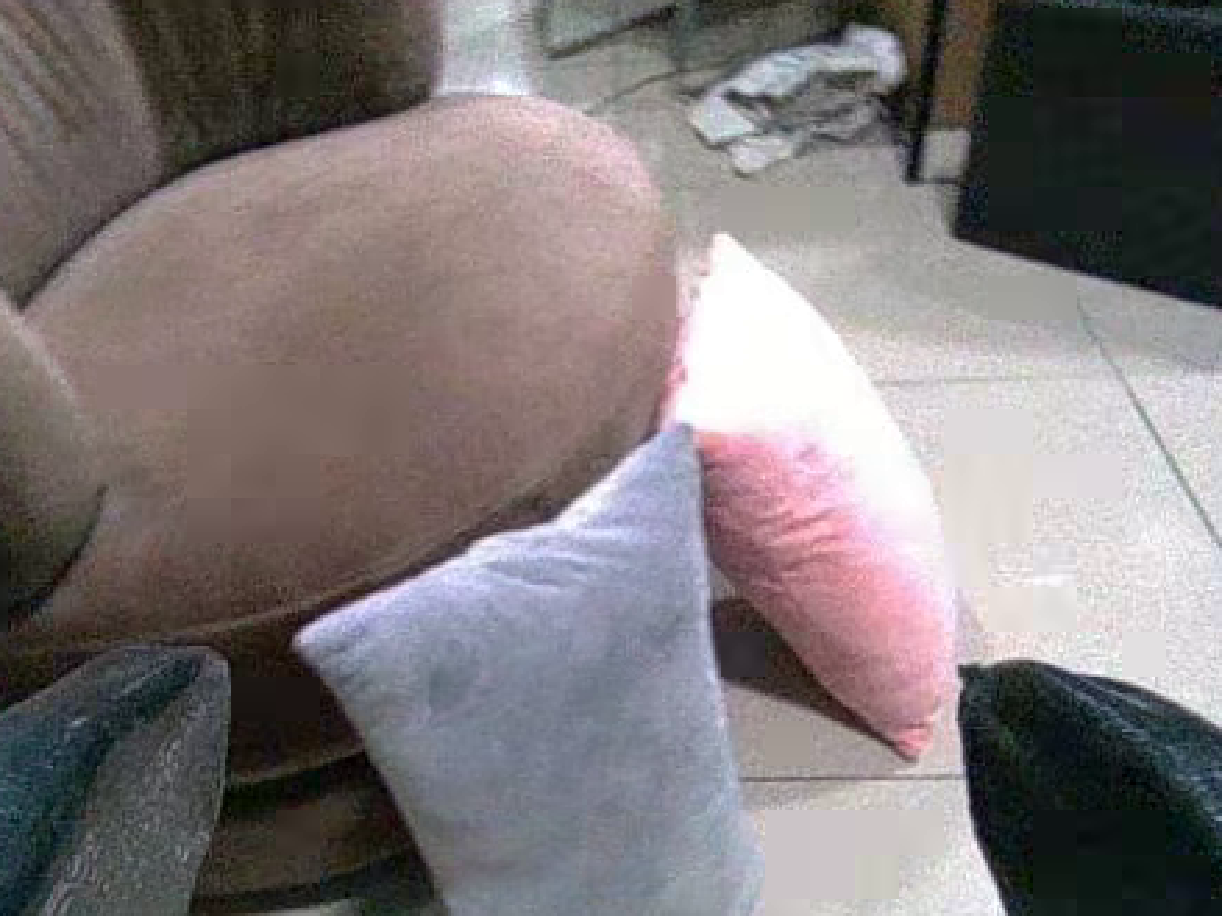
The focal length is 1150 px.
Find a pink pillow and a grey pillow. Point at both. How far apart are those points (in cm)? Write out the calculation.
Pink pillow: pixel (822, 510), depth ~ 85.6 cm
Grey pillow: pixel (527, 686), depth ~ 62.3 cm
Offset across the image ~ 25.2 cm
Depth offset = 85.6 - 62.3 = 23.3 cm
Total distance = sqrt(offset across the image**2 + depth offset**2) = sqrt(25.2**2 + 23.3**2) = 34.3 cm
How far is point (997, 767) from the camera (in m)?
0.099
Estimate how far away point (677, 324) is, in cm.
87.7
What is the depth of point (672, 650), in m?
0.677
